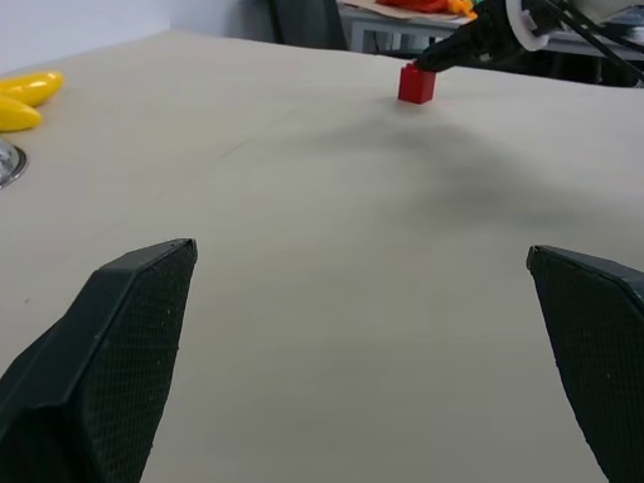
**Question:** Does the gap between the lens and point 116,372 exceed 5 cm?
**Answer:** yes

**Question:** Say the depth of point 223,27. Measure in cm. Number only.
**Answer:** 96.8

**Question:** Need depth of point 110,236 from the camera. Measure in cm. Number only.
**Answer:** 33.5

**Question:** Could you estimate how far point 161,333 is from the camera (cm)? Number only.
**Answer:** 8.3

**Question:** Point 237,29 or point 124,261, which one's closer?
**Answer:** point 124,261

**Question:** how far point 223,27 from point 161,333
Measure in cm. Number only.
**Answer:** 100.2

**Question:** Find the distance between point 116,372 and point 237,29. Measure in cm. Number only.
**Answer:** 104.8

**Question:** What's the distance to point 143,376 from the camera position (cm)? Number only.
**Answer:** 7.5

